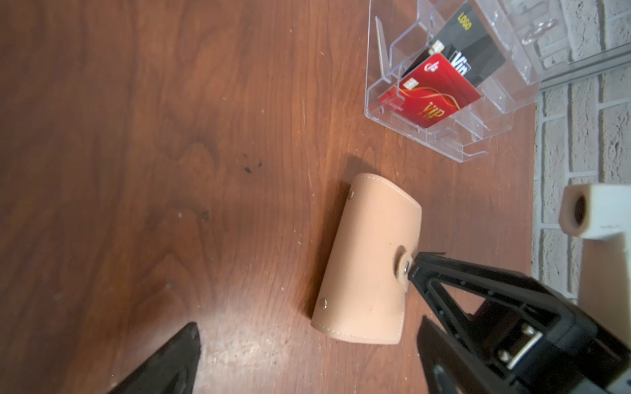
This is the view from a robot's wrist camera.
**Question:** is the red card at x=434, y=92 left of the jaws
**Answer:** No.

**Question:** Tool tip moves 30cm along its heading. Still short of the red card at x=434, y=92 afterwards?
**Answer:** No.

**Question:** How far to the left or right of where the gripper is pointing is the black card at x=475, y=51?
**Answer:** Right: 13.0cm.

**Question:** How far forward is the black card at x=475, y=51, measured from the fingertips along where the gripper points?
**Answer:** Roughly 14.3cm.

**Question:** Find the gripper-frame vertical offset from the pointing axis to the red card at x=434, y=92.
**Answer:** Up: 8.2cm.

